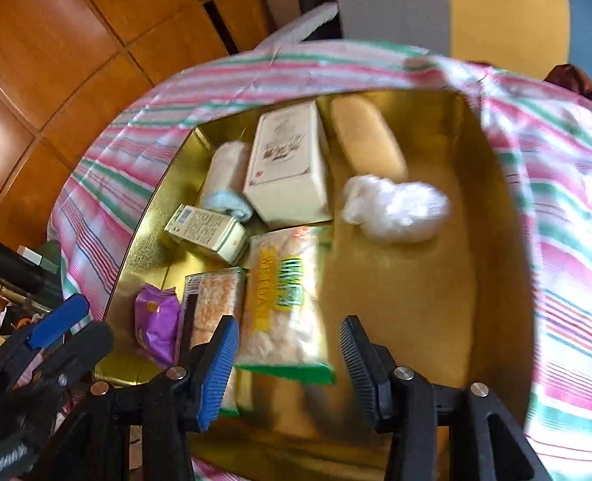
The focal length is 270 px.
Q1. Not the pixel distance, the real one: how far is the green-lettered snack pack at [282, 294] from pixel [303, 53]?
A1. 390 mm.

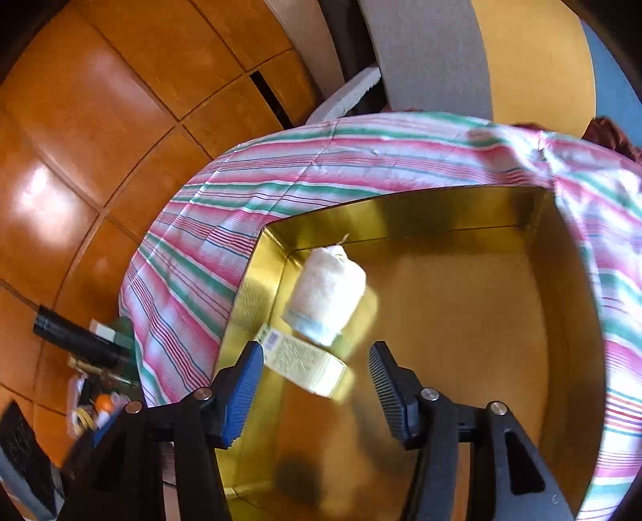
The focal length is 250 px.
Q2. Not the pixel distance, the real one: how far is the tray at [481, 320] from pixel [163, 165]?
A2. 892 mm.

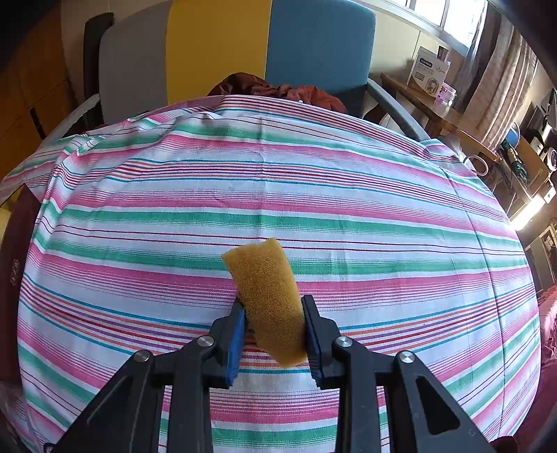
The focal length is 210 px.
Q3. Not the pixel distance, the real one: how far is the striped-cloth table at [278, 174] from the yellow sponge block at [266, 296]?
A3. 159 mm.

